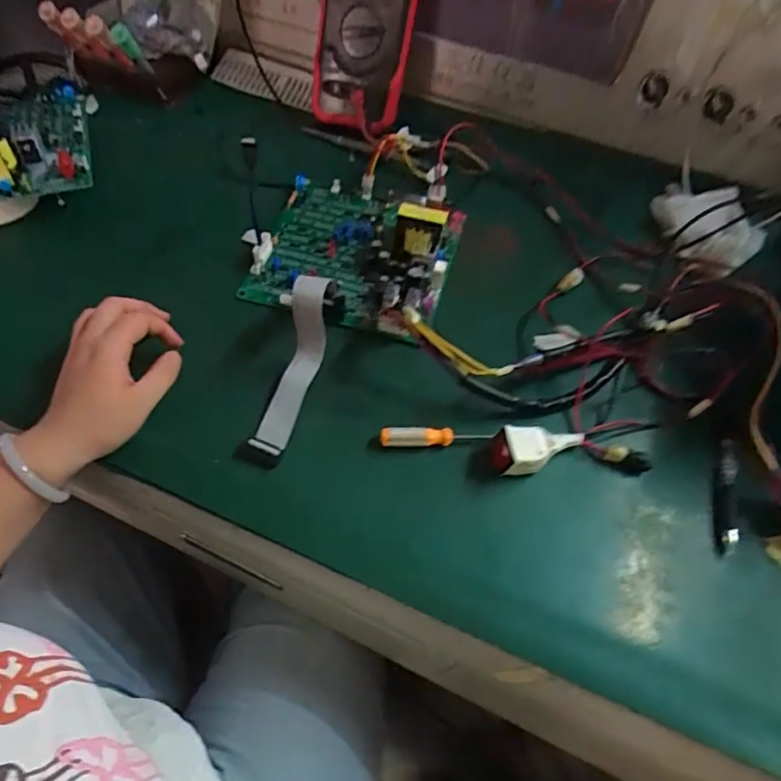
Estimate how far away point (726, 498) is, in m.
0.41
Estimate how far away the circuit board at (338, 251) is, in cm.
50.3
